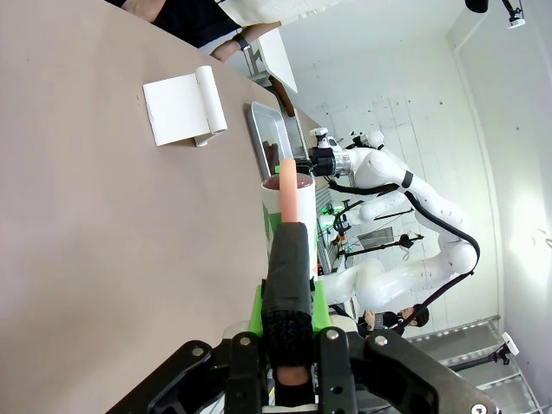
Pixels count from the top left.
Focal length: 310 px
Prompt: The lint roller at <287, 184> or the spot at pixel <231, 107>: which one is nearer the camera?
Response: lint roller at <287, 184>

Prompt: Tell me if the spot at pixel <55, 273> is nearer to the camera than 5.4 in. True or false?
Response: false

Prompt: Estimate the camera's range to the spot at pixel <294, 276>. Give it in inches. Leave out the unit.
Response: 4.4

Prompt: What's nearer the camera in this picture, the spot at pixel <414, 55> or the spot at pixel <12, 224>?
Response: spot at pixel <12, 224>

